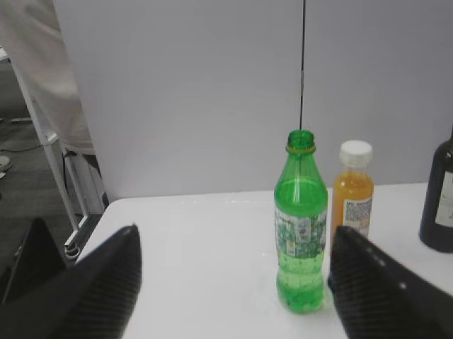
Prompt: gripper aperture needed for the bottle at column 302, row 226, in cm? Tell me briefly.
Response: Around 5.7 centimetres, I'd say.

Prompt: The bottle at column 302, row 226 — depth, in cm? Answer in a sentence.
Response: It's roughly 38.4 centimetres from the lens.

